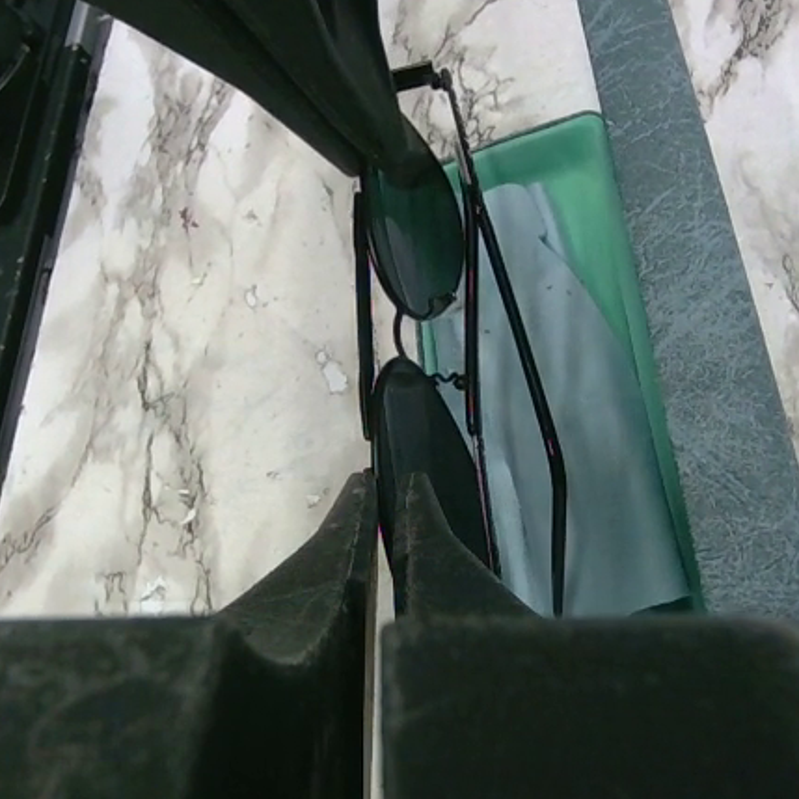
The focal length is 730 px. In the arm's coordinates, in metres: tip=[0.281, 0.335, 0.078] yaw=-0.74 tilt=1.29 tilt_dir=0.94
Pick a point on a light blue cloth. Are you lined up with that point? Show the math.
Light blue cloth: pixel (622, 552)
Where the gripper would land, going straight down: (494, 547)
Offset right in the image ≈ 0.037 m
Offset up in the image ≈ -0.007 m
Image right, in the arm's axes = (cos(yaw), sin(yaw)) = (cos(-0.74), sin(-0.74)) = (0.738, -0.674)
Image up, in the arm's axes = (-sin(yaw), cos(yaw)) = (0.674, 0.738)
Move = offset right · image right + offset up · image up = 0.037 · (0.738, -0.674) + (-0.007) · (0.674, 0.738) = (0.023, -0.030) m
Target = tip + move = (0.281, 0.335) + (0.023, -0.030) = (0.304, 0.305) m
Distance to move = √(0.023² + (-0.030)²) = 0.038 m
Lined up (within 0.02 m)? 0.038 ≥ 0.02, so no
